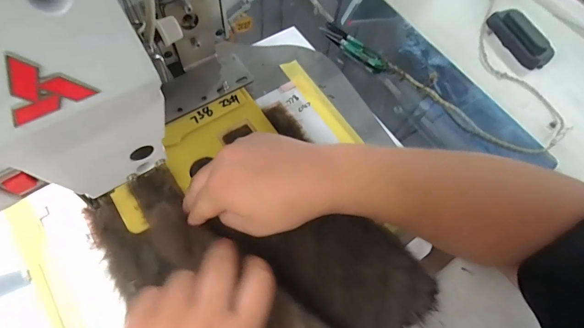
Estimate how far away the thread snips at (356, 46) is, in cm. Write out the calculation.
Edge pixels: (323, 26), (386, 71)
True size ~ 10.7 cm
Apparent size = sqrt((386 - 323)**2 + (71 - 26)**2) = 77 px
Focal length ~ 320 px
Depth = focal length * true size / apparent size = 320 * 10.7 / 77 = 44.5 cm
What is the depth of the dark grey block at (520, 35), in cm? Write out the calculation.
Edge pixels: (496, 11), (545, 64)
True size ~ 11.1 cm
Apparent size = sqrt((545 - 496)**2 + (64 - 11)**2) = 72 px
Depth = focal length * true size / apparent size = 320 * 11.1 / 72 = 49.3 cm
